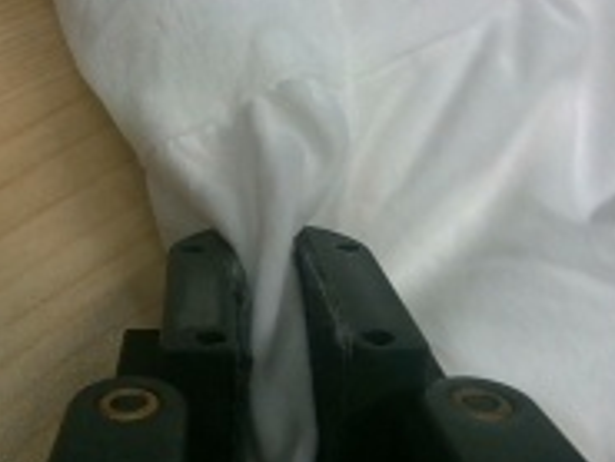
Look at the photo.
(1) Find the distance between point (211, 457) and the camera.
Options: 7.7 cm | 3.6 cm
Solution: 7.7 cm
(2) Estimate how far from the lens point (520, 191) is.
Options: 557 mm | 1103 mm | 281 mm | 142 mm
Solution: 142 mm
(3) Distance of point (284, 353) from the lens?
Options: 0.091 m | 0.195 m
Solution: 0.091 m
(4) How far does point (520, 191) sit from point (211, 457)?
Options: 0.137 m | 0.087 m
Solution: 0.087 m
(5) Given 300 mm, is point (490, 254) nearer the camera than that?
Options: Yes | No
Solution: Yes
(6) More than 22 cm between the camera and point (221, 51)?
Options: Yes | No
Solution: No
